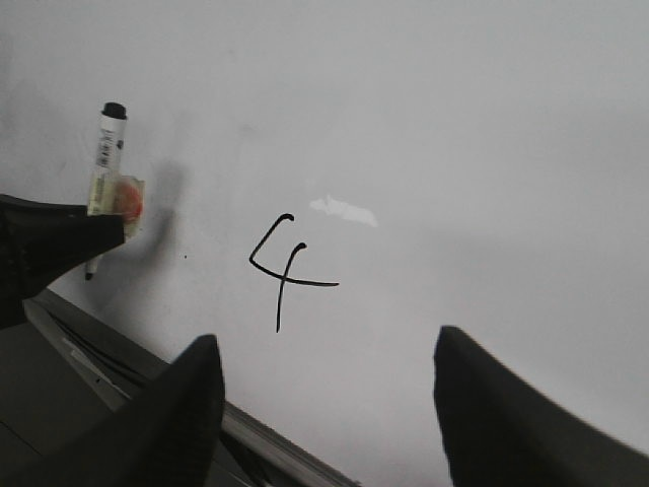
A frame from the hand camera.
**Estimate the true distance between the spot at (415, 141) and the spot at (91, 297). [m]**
Approx. 0.350 m

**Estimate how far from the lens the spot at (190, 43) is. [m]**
Approx. 0.385 m

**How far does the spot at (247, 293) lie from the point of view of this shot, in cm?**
Approx. 35.3 cm

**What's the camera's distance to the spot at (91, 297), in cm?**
Approx. 46.9 cm

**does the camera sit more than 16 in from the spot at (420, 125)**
Nope

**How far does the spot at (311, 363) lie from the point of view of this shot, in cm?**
Approx. 32.0 cm

